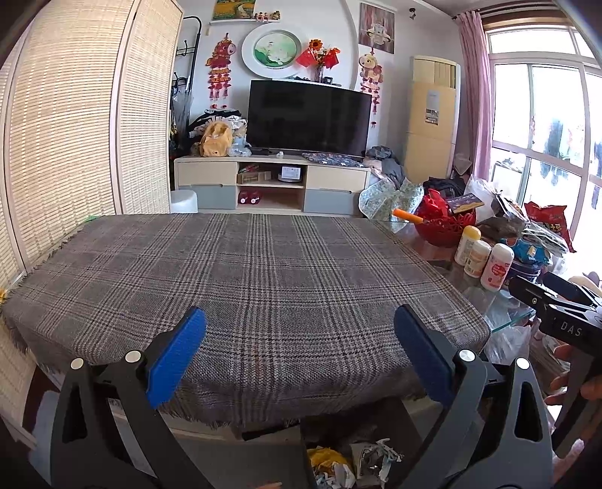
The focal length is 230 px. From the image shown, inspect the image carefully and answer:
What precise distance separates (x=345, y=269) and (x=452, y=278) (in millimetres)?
303

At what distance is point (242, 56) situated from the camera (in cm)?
158.3

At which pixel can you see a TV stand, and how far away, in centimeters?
(274, 184), 168.9 centimeters

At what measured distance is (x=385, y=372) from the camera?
245 millimetres

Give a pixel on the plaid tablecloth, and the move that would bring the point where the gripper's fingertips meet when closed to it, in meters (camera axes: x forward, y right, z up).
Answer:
(244, 271), offset (0.282, -0.104, -0.018)

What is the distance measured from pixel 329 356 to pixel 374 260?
0.929 ft

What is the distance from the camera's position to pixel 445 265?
54.3cm

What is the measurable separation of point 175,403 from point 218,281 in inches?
8.48

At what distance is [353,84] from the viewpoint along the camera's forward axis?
182.4 cm

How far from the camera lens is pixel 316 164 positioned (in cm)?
161.3

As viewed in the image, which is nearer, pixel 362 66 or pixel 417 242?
pixel 417 242

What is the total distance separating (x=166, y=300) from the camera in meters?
0.309

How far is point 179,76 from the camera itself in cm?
153.2

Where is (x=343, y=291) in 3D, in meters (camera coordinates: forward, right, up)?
(0.383, 0.070, -0.083)

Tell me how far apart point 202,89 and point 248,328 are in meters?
2.247

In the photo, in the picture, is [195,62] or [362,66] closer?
[195,62]

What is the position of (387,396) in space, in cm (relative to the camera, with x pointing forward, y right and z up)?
(30.1, 14.1, -25.3)

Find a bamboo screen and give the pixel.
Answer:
(75, 132)

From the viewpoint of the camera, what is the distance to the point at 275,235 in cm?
56.9

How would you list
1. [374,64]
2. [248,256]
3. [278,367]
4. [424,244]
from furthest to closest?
1. [374,64]
2. [424,244]
3. [248,256]
4. [278,367]
